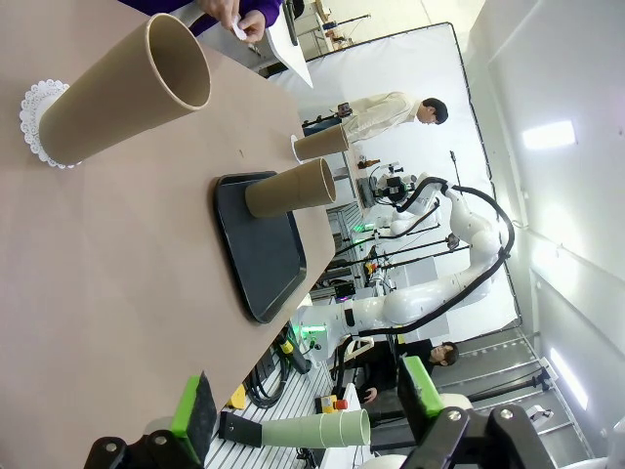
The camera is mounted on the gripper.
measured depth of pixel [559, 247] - 2.94 metres.
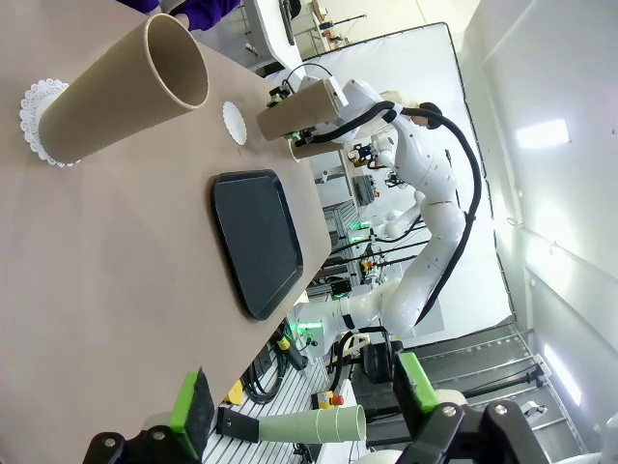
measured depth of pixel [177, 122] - 0.49 metres.
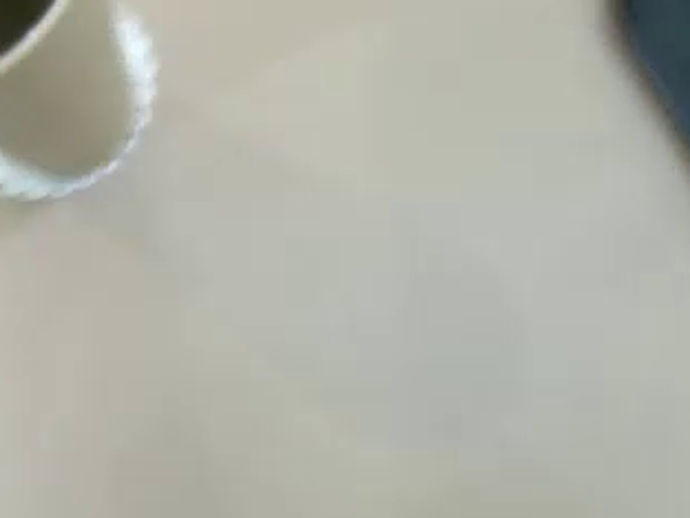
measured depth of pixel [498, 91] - 0.36 metres.
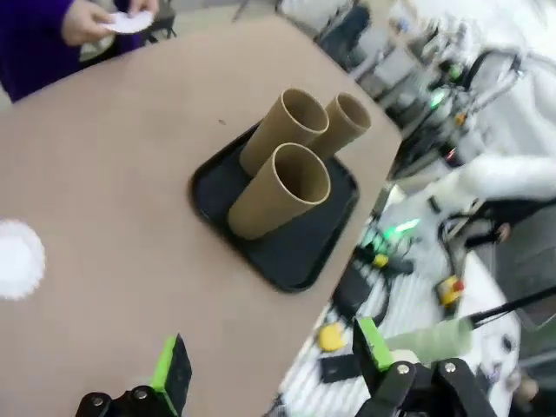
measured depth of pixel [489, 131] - 2.27 metres.
